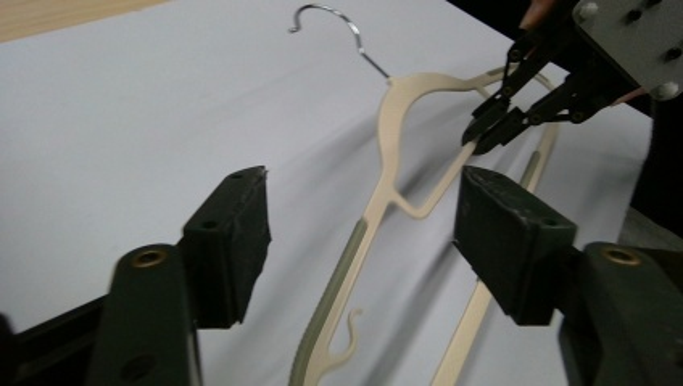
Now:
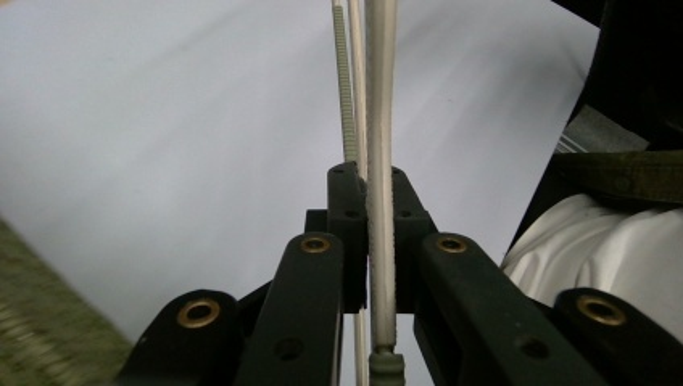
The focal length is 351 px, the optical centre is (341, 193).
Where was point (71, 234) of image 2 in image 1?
[22, 292]
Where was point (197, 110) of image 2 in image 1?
[209, 158]
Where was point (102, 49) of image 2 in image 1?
[120, 87]
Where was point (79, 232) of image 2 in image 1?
[33, 290]
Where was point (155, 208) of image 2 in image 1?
hidden
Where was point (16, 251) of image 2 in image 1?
out of view
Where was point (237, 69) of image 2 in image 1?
[260, 120]
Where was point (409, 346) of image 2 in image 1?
out of view
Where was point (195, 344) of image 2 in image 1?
on the gripper
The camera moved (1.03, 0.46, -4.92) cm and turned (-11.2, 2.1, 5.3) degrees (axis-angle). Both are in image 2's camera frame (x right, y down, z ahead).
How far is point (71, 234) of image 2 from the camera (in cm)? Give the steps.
Same point in image 1: (22, 292)
Lens distortion: small
With the camera's turn undone = (22, 292) rotated by (11.2, -2.1, -5.3) degrees = (20, 252)
Parallax in x = 20 − 71 = -51 px
Pixels from centre = 20 − 341 = -321 px
Depth = (focal length × move right − pixels from centre × move ahead) / parallax = (351 × 1.03 − (-321) × (-4.92)) / (-51) = (361.53 − 1579.32) / (-51) = -1217.79 / (-51) = 23.9 cm
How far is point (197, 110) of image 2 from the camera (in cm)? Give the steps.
Same point in image 1: (209, 158)
Lens distortion: small
With the camera's turn undone = (209, 158) rotated by (11.2, -2.1, -5.3) degrees = (183, 99)
Parallax in x = 183 − 197 = -14 px
Pixels from centre = 183 − 341 = -158 px
Depth = (focal length × move right − pixels from centre × move ahead) / parallax = (351 × 1.03 − (-158) × (-4.92)) / (-14) = (361.53 − 777.36) / (-14) = -415.83 / (-14) = 29.7 cm
